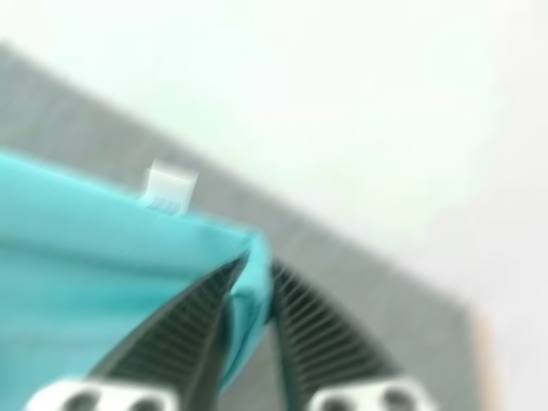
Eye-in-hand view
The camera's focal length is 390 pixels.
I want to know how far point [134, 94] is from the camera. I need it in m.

0.531 meters

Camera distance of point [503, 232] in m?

0.541 meters

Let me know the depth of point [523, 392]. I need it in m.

0.548 meters

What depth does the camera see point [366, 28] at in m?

0.421 meters

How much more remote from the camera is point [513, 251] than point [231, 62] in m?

0.083 meters

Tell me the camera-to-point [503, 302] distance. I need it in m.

0.628 meters

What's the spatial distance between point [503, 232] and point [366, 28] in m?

0.338 meters

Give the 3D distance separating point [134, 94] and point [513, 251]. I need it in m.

0.577 meters

